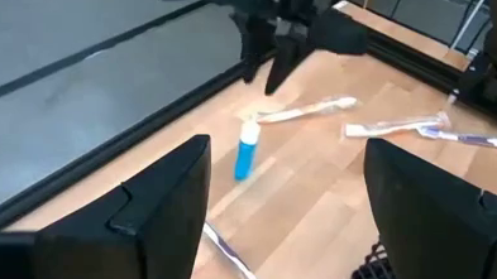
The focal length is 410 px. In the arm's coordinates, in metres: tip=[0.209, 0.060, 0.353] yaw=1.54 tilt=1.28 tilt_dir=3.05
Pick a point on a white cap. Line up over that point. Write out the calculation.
White cap: at (249, 130)
Where the gripper would land: below the image
Error right in the image ≈ 0.040 m
Error up in the image ≈ 0.306 m
Image right, in the arm's axes = (cos(yaw), sin(yaw)) = (cos(1.54), sin(1.54)) = (0.031, 1.000)
Image up, in the arm's axes = (-sin(yaw), cos(yaw)) = (-1.000, 0.031)
Move = error right · image right + error up · image up = 0.040 · (0.031, 1.000) + 0.306 · (-1.000, 0.031) = (-0.305, 0.049) m
Goal = tip + move = (0.209, 0.060) + (-0.305, 0.049) = (-0.096, 0.109) m
Length of the move = √((-0.305)² + 0.049²) = 0.309 m
Already lined up (within 0.02 m)? 0.309 ≥ 0.02, so no
